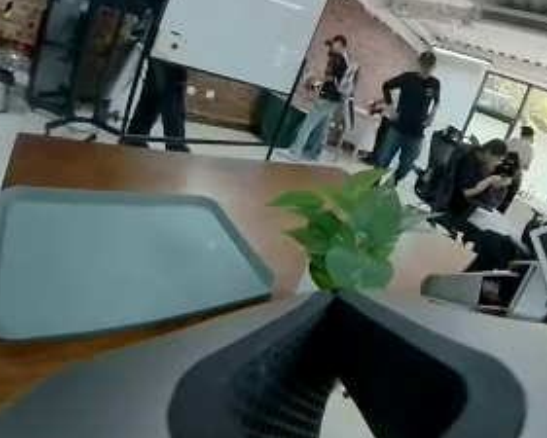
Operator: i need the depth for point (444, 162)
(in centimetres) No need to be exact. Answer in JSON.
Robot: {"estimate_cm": 250}
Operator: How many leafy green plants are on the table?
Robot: Just one.
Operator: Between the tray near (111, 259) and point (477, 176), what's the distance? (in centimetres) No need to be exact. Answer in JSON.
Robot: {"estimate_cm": 264}
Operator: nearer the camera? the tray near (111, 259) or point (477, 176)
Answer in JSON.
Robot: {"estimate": "tray near (111, 259)"}
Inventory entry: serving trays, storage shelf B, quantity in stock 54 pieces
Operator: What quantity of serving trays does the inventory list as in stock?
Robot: The inventory lists 54 pieces in stock.
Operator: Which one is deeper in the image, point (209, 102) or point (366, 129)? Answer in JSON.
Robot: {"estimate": "point (366, 129)"}
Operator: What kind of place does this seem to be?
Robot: It looks like an indoor workspace or office with a brick wall and large windows.
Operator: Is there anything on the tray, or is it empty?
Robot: It's empty.
